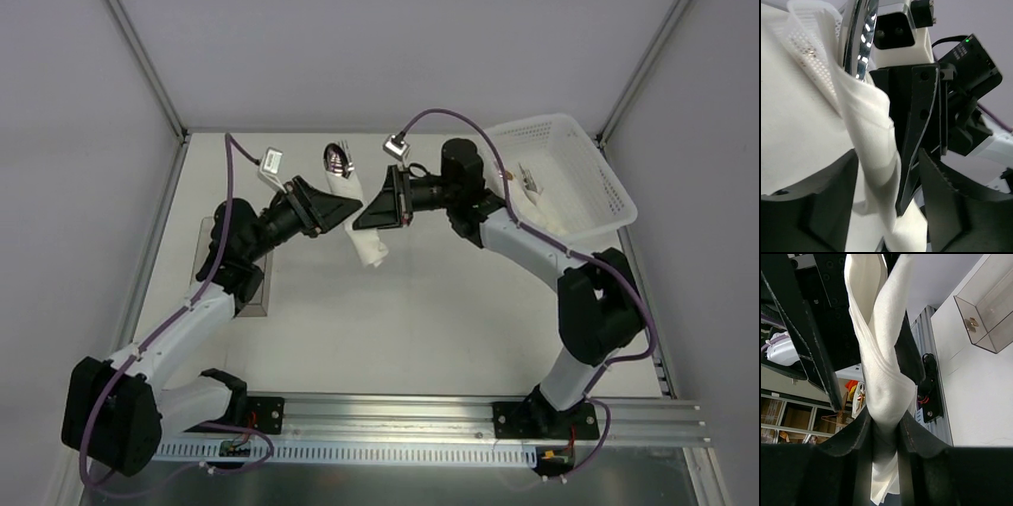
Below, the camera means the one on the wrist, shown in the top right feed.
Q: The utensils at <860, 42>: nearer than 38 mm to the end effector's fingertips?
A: no
